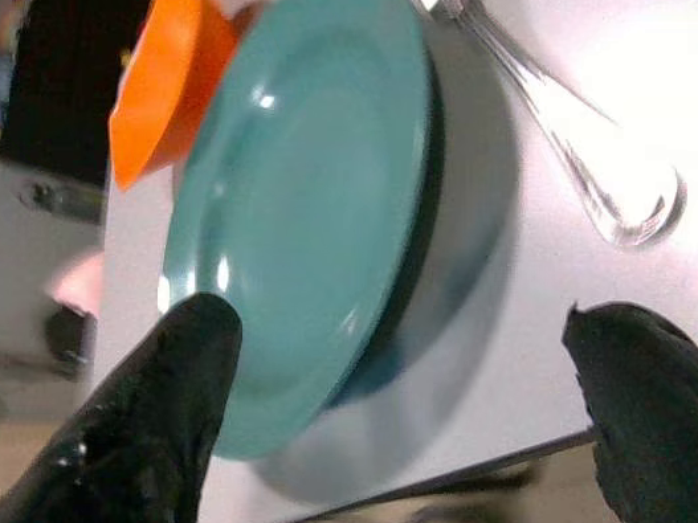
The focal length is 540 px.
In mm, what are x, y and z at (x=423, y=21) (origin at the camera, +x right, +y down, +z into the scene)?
(29, -95, 208)

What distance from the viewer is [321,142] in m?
0.25

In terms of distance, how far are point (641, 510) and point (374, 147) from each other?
0.518 ft

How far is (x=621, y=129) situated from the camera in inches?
5.58

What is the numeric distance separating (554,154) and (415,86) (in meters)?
0.05

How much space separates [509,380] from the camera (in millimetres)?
157

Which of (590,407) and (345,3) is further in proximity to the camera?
(345,3)

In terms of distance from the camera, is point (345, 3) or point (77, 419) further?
point (345, 3)

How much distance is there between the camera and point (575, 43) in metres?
0.16

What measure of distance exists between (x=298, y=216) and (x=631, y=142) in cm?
15.1

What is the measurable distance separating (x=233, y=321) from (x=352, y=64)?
6.24 inches

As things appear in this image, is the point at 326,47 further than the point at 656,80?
Yes

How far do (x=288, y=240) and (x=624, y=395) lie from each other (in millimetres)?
191

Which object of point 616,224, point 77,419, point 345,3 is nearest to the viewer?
point 77,419

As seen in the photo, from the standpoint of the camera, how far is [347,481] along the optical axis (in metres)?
0.20

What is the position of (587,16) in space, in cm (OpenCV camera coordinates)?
(7.2, -7.4, 15.8)

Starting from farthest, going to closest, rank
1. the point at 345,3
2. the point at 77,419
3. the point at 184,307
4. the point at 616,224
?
1. the point at 345,3
2. the point at 616,224
3. the point at 184,307
4. the point at 77,419

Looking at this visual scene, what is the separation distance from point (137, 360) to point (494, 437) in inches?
4.55

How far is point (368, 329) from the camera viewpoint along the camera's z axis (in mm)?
158

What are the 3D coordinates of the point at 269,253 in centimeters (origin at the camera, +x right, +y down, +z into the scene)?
(-4.0, -0.4, 26.9)

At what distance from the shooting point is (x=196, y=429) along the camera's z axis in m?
0.08

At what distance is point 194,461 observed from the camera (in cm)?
7.4

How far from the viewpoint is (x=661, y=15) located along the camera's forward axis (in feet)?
0.46
